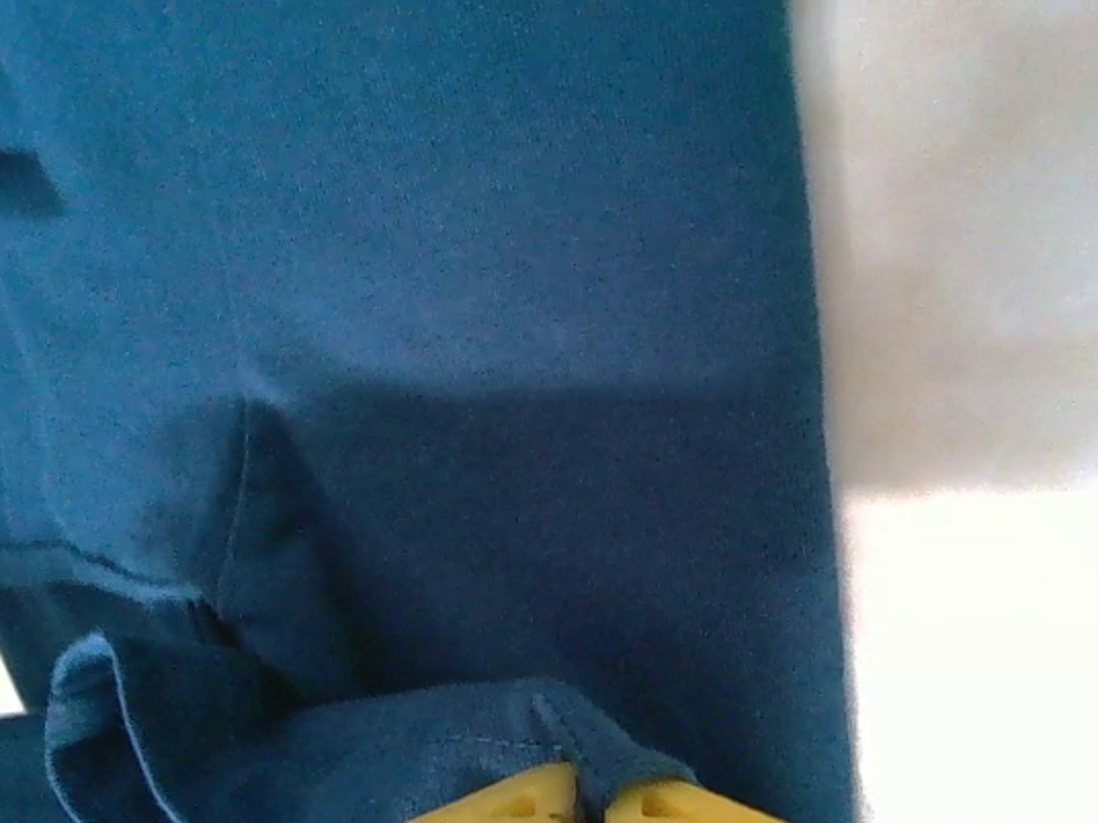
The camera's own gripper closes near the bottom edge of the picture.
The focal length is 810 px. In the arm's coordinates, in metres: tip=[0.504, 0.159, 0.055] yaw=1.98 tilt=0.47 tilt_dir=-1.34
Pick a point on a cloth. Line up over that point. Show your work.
Cloth: at (379, 475)
Where the gripper would land: (695, 655)
Offset right in the image ≈ -0.056 m
Offset up in the image ≈ 0.022 m
Image right, in the arm's axes = (cos(yaw), sin(yaw)) = (cos(1.98), sin(1.98)) = (-0.398, 0.917)
Image up, in the arm's axes = (-sin(yaw), cos(yaw)) = (-0.917, -0.398)
Move = offset right × image right + offset up × image up = -0.056 × (-0.398, 0.917) + 0.022 × (-0.917, -0.398) = (0.002, -0.060) m
Target = tip + move = (0.504, 0.159) + (0.002, -0.060) = (0.506, 0.099) m
Length of the move = √(0.002² + (-0.060)²) = 0.060 m
Lined up before moving (within 0.02 m)? 0.060 ≥ 0.02, so no
